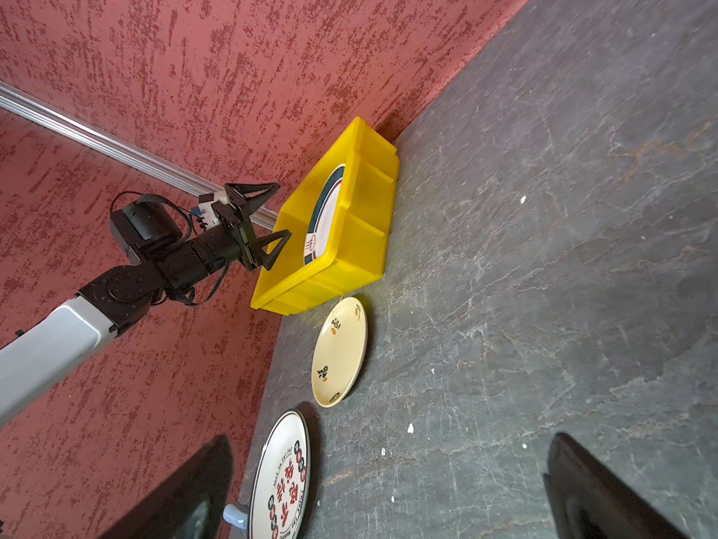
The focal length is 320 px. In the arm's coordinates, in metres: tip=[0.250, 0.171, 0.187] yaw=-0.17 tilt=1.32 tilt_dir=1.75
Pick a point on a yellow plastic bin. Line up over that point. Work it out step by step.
Yellow plastic bin: at (353, 230)
Where the gripper would land: (642, 495)
Gap right in the picture ≈ -0.197 m
Gap up in the picture ≈ 0.307 m
Picture right, in the arm's axes = (cos(yaw), sin(yaw)) = (cos(-0.17), sin(-0.17)) = (0.986, -0.169)
Picture up, in the arm's axes = (-sin(yaw), cos(yaw)) = (0.169, 0.986)
Move = gap right × picture right + gap up × picture up = -0.197 × (0.986, -0.169) + 0.307 × (0.169, 0.986) = (-0.142, 0.336) m
Target = tip + move = (0.250, 0.171) + (-0.142, 0.336) = (0.108, 0.507) m
Distance to move = √((-0.142)² + 0.336²) = 0.365 m
Lined up to begin with (within 0.02 m)? 0.365 ≥ 0.02, so no
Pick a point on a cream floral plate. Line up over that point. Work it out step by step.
Cream floral plate: at (339, 351)
Where the gripper would land: (642, 495)
Gap right in the picture ≈ -0.333 m
Gap up in the picture ≈ 0.207 m
Picture right, in the arm's axes = (cos(yaw), sin(yaw)) = (cos(-0.17), sin(-0.17)) = (0.986, -0.169)
Picture up, in the arm's axes = (-sin(yaw), cos(yaw)) = (0.169, 0.986)
Move = gap right × picture right + gap up × picture up = -0.333 × (0.986, -0.169) + 0.207 × (0.169, 0.986) = (-0.293, 0.260) m
Target = tip + move = (0.250, 0.171) + (-0.293, 0.260) = (-0.043, 0.431) m
Distance to move = √((-0.293)² + 0.260²) = 0.392 m
Lined up to begin with (within 0.02 m)? 0.392 ≥ 0.02, so no
